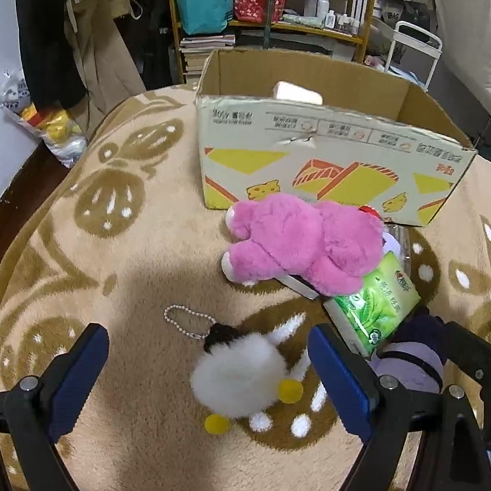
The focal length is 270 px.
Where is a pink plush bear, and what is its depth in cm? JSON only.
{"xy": [304, 242], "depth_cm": 16.0}
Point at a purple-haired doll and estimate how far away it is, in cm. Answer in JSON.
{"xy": [413, 352], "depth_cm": 14.1}
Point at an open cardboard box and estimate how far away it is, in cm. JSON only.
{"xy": [325, 159], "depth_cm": 17.8}
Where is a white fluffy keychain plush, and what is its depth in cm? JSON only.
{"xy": [237, 381], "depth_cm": 14.0}
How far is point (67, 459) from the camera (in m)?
0.15
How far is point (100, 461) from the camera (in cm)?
14.7
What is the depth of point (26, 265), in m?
0.25
